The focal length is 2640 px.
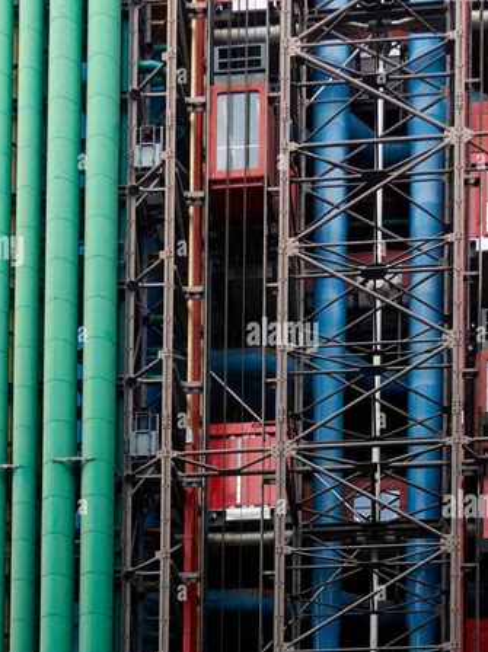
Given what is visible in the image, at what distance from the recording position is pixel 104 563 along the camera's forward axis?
178 feet

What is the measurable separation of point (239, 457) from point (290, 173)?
6.20m

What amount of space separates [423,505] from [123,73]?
38.9 feet

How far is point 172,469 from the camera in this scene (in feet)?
181

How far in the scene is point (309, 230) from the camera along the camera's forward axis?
54.8 metres

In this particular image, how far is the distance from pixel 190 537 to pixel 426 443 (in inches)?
227

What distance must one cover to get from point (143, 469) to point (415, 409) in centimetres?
590

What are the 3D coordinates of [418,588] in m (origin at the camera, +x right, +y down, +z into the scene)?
(3.70, 5.57, 55.81)

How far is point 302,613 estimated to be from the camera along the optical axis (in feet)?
178

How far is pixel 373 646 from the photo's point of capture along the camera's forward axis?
5303 cm

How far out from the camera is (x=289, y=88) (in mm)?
55387

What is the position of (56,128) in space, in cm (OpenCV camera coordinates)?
(-405, -425, 5698)

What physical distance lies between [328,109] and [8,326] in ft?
28.5

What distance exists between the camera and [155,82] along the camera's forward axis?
59.7 meters

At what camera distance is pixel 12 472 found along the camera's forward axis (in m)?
55.2

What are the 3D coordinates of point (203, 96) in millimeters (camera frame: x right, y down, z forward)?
(-904, -5086, 58603)

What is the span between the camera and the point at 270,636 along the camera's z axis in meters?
57.7

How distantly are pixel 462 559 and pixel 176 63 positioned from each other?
40.6ft
